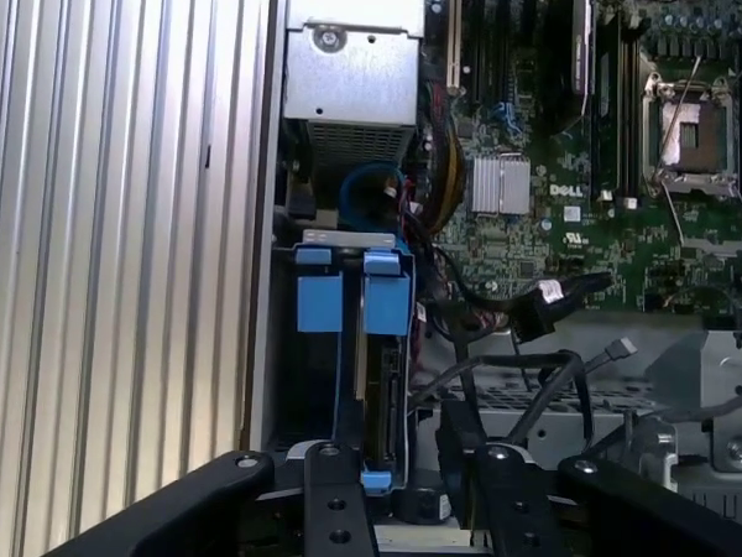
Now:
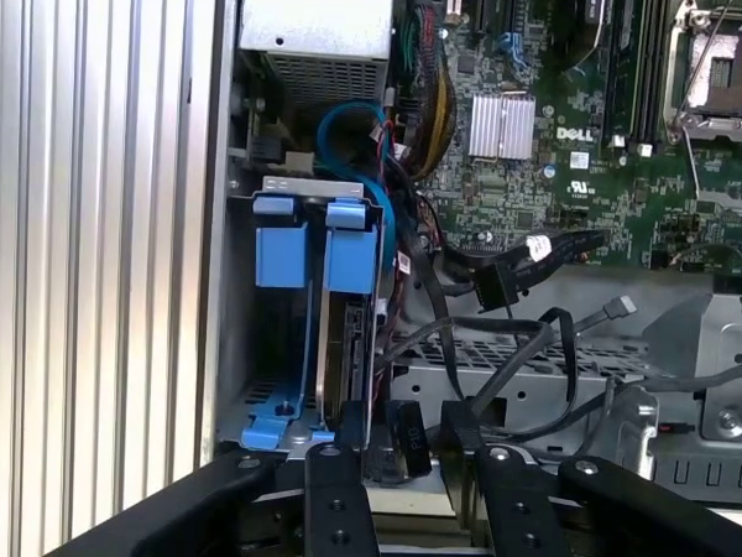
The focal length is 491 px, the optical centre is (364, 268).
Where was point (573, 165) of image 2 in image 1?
[566, 218]
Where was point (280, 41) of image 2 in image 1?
[319, 111]
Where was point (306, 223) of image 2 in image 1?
[341, 272]
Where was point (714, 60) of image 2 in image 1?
[681, 124]
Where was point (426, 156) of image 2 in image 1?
[439, 211]
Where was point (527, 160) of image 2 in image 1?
[525, 214]
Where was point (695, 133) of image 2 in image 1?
[673, 187]
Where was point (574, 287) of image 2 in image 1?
[575, 332]
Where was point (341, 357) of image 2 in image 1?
[379, 397]
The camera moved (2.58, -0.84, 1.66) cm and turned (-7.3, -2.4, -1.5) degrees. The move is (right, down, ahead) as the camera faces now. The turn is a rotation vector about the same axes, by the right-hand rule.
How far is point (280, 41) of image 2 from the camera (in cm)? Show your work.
Same point in image 1: (319, 111)
Lens distortion: small
With the camera's turn undone = (319, 111) rotated by (7.3, 2.4, 1.5) degrees = (343, 38)
Shift in x = 343 − 280 = 63 px
Pixels from centre = 343 − 364 = -21 px
Depth = (focal length × move right − pixels from centre × move ahead) ÷ shift = (491 × 2.58 − (-21) × 1.66) ÷ 63 = (1266.78 − (-34.86)) ÷ 63 = 1301.64 ÷ 63 = 20.7 cm
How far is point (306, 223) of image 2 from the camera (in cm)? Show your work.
Same point in image 1: (341, 272)
Lens distortion: small
With the camera's turn undone = (341, 272) rotated by (7.3, 2.4, 1.5) degrees = (362, 209)
Shift in x = 362 − 306 = 56 px
Pixels from centre = 362 − 364 = -2 px
Depth = (focal length × move right − pixels from centre × move ahead) ÷ shift = (491 × 2.58 − (-2) × 1.66) ÷ 56 = (1266.78 − (-3.32)) ÷ 56 = 1270.1 ÷ 56 = 22.7 cm
